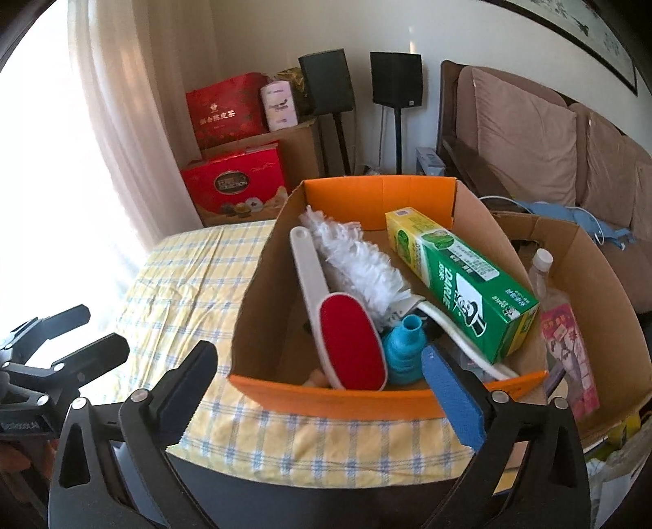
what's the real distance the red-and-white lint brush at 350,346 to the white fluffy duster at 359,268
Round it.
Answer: roughly 8 centimetres
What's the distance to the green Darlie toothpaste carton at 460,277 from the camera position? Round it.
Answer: roughly 19 centimetres
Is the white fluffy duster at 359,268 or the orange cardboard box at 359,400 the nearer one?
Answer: the orange cardboard box
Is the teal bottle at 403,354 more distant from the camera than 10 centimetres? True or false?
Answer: true
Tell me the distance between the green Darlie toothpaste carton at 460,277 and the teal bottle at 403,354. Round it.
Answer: roughly 8 centimetres
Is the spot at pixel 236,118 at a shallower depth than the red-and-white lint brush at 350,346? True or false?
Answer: false
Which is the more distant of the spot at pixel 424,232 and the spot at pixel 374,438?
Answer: the spot at pixel 424,232
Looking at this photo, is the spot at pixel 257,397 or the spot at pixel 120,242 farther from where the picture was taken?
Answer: the spot at pixel 120,242
